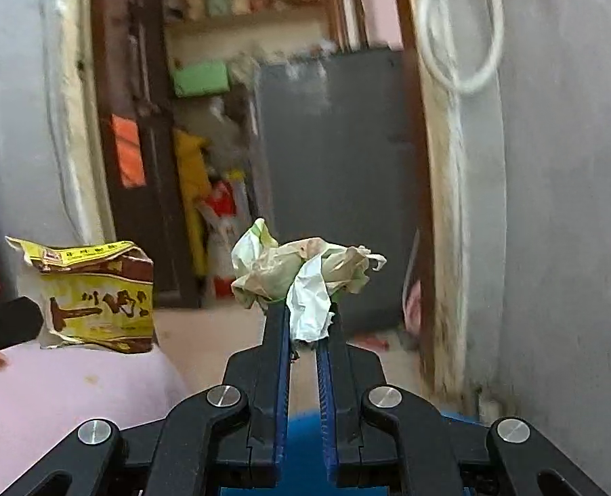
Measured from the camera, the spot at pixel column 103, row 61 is twenty-nine inches away.
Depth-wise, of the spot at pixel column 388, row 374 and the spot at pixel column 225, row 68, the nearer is the spot at pixel column 388, row 374.
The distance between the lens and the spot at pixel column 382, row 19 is fifty-six inches.
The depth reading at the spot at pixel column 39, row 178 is twenty-seven inches.
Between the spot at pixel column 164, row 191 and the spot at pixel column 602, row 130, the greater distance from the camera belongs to the spot at pixel column 164, row 191.
